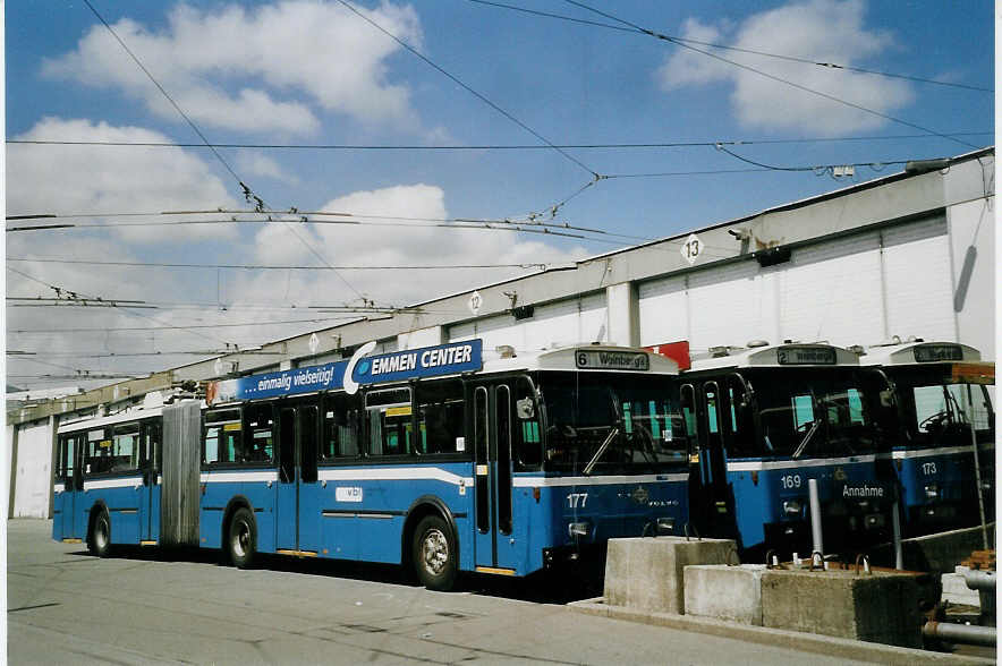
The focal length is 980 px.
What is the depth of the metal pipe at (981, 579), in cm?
816.4
